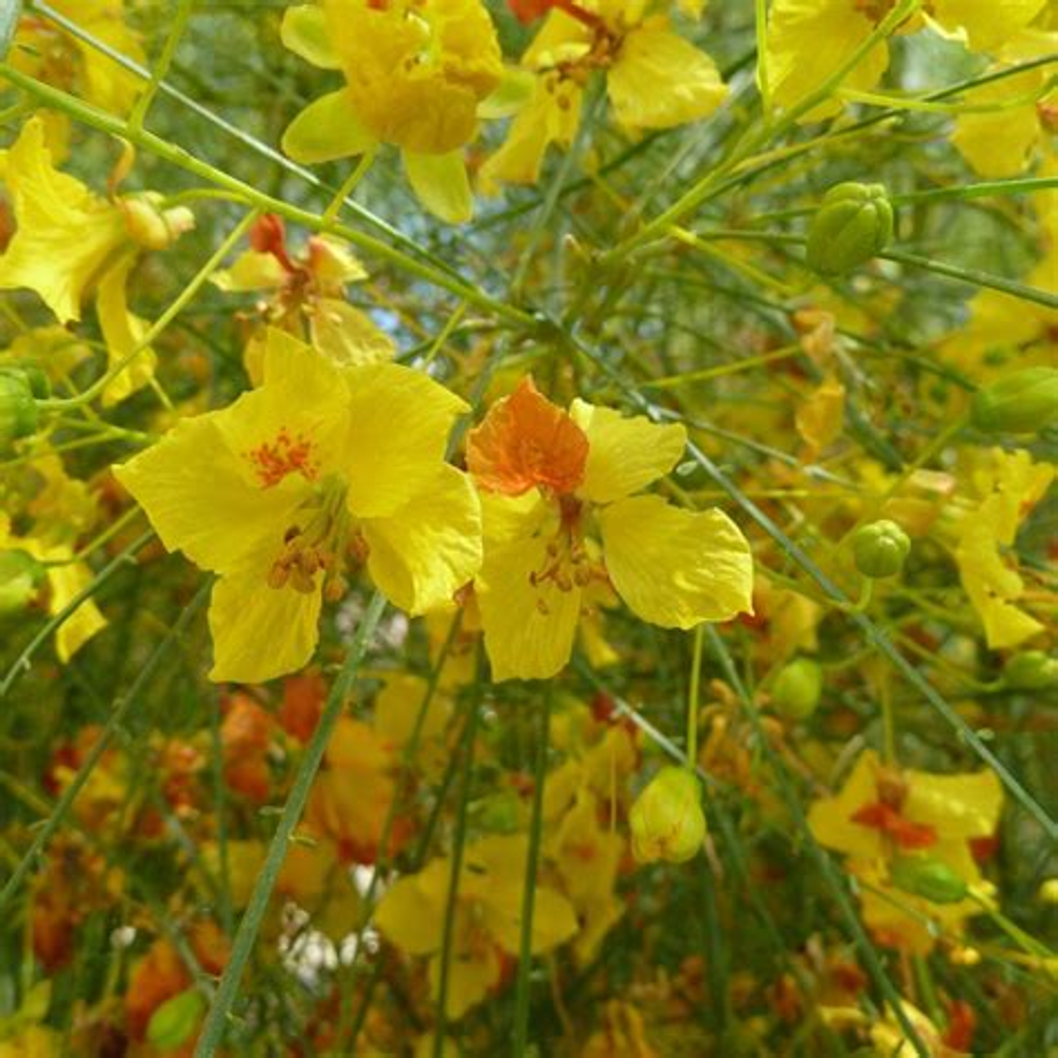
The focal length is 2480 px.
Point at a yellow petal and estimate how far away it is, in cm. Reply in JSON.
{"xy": [206, 496], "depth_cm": 21.1}
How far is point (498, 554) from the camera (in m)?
0.223
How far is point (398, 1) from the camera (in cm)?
21.1
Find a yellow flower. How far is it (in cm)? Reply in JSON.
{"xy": [311, 501], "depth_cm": 22.1}
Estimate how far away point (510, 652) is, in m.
0.220
